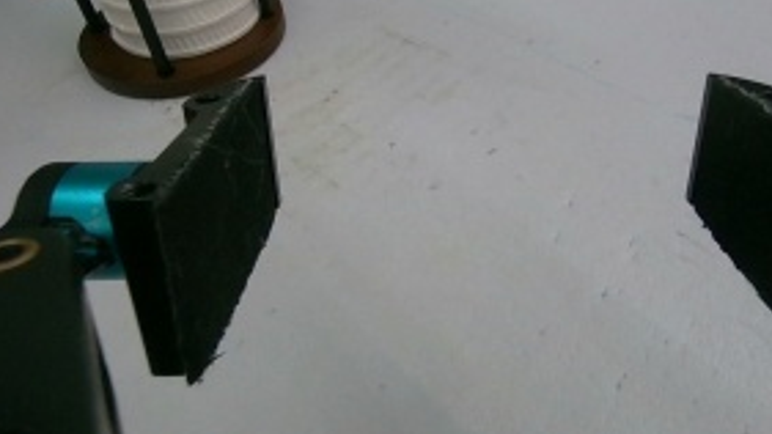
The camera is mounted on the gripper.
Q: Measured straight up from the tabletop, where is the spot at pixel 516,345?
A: Its height is 0.0 centimetres.
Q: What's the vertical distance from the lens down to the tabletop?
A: The camera is at 18.6 centimetres.
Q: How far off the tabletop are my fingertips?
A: The tips are 10.3 centimetres up.
